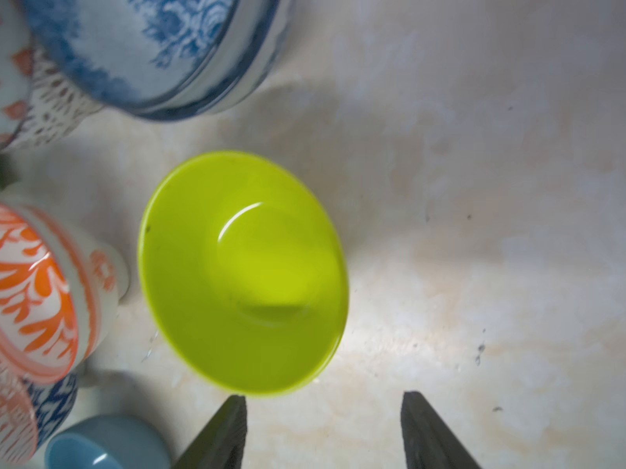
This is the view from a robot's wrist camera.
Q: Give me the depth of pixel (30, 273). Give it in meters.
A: Roughly 0.199 m.
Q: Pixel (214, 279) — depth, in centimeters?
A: Roughly 16.3 cm.
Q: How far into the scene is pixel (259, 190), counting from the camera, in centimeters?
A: Roughly 14.8 cm.
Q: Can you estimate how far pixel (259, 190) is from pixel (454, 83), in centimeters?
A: Roughly 10.9 cm.
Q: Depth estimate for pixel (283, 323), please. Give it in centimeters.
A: Roughly 16.3 cm.
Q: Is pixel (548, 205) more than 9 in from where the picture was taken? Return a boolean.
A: False
